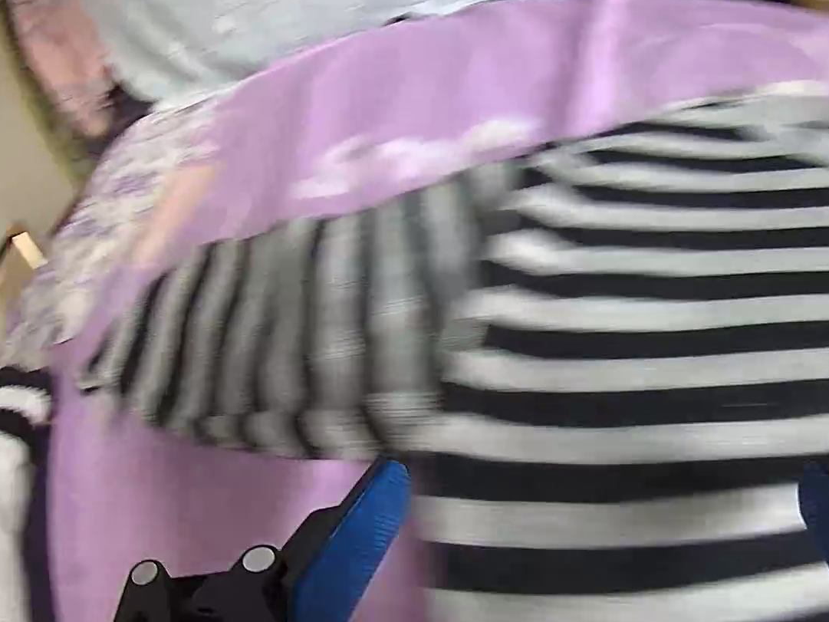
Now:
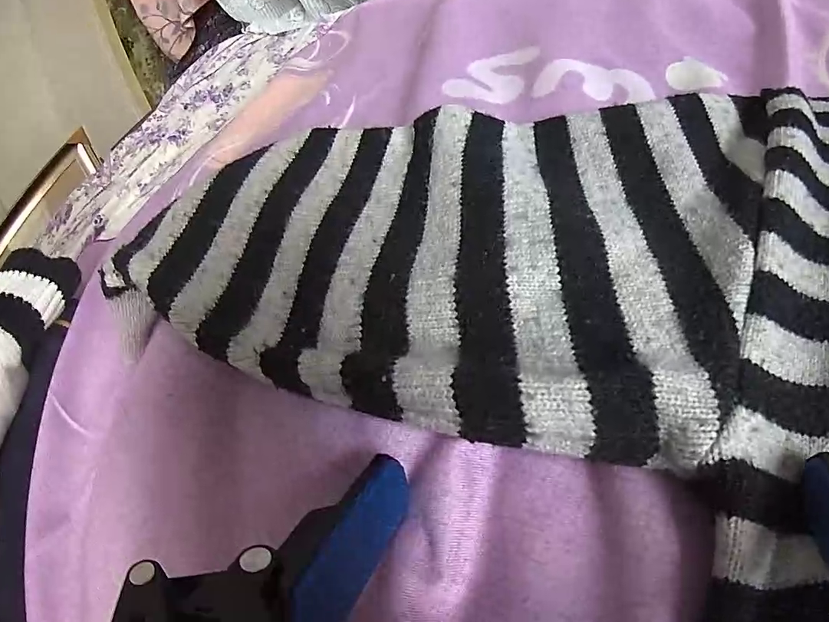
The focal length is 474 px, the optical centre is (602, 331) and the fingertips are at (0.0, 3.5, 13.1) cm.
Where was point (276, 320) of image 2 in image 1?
[202, 398]
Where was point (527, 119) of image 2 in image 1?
[359, 207]
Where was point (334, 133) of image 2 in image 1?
[224, 244]
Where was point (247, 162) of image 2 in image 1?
[165, 280]
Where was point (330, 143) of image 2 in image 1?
[223, 253]
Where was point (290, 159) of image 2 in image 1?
[194, 272]
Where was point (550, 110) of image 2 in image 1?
[377, 194]
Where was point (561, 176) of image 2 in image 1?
[373, 259]
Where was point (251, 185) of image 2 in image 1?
[172, 299]
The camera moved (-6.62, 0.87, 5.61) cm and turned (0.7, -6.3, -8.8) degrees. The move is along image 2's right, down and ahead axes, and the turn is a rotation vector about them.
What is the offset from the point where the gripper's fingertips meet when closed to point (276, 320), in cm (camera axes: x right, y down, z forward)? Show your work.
Same point in image 1: (202, 398)
Lens distortion: too large to triangulate
Depth ≈ 11.9 cm
Right of the camera ≈ -9.9 cm
Down from the camera ≈ -0.3 cm
Offset = (right, down, depth) - fingertips = (-9.9, -0.3, 11.9) - (0.0, 3.5, 13.1) = (-9.9, -3.8, -1.2) cm
Between the fingers? no
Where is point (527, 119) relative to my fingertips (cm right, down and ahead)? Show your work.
Same point in image 1: (359, 207)
Lens distortion: too large to triangulate
Depth ≈ 19.4 cm
Right of the camera ≈ -3.3 cm
Down from the camera ≈ -9.4 cm
Offset = (right, down, depth) - fingertips = (-3.3, -9.4, 19.4) - (0.0, 3.5, 13.1) = (-3.3, -12.9, 6.3) cm
Between the fingers? no
